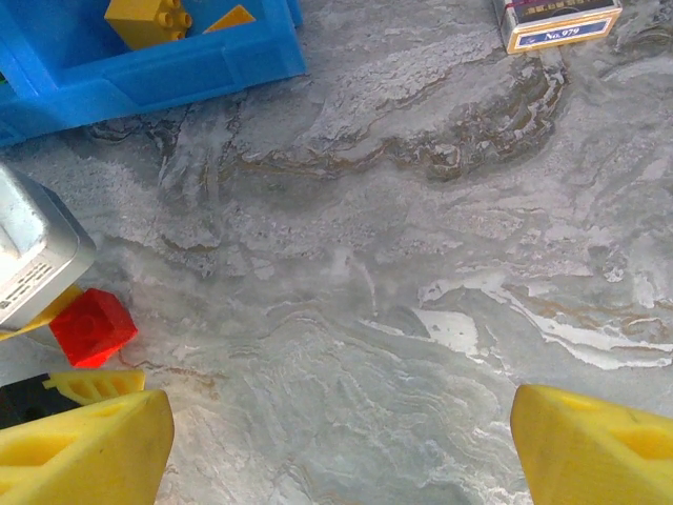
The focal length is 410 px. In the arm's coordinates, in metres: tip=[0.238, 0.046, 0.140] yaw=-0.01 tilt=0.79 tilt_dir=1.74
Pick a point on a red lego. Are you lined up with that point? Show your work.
Red lego: pixel (95, 326)
Going straight down, the gripper lands at: (385, 400)
Gap right in the picture ≈ -0.155 m
Gap up in the picture ≈ 0.041 m
Picture right, in the arm's axes = (cos(yaw), sin(yaw)) = (cos(-0.01), sin(-0.01)) = (1.000, -0.010)
Picture up, in the arm's axes = (-sin(yaw), cos(yaw)) = (0.010, 1.000)
Move = gap right · picture right + gap up · picture up = -0.155 · (1.000, -0.010) + 0.041 · (0.010, 1.000) = (-0.155, 0.043) m
New position = tip + move = (0.238, 0.046) + (-0.155, 0.043) = (0.083, 0.089) m
Distance to move = √((-0.155)² + 0.043²) = 0.161 m
Lined up (within 0.02 m)? 0.161 ≥ 0.02, so no
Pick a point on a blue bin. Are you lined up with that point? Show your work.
Blue bin: pixel (74, 76)
Going straight down, the gripper lands at: (385, 400)
Gap right in the picture ≈ -0.163 m
Gap up in the picture ≈ 0.179 m
Picture right, in the arm's axes = (cos(yaw), sin(yaw)) = (cos(-0.01), sin(-0.01)) = (1.000, -0.010)
Picture up, in the arm's axes = (-sin(yaw), cos(yaw)) = (0.010, 1.000)
Move = gap right · picture right + gap up · picture up = -0.163 · (1.000, -0.010) + 0.179 · (0.010, 1.000) = (-0.161, 0.181) m
New position = tip + move = (0.238, 0.046) + (-0.161, 0.181) = (0.077, 0.227) m
Distance to move = √((-0.161)² + 0.181²) = 0.242 m
Lined up (within 0.02 m)? 0.242 ≥ 0.02, so no
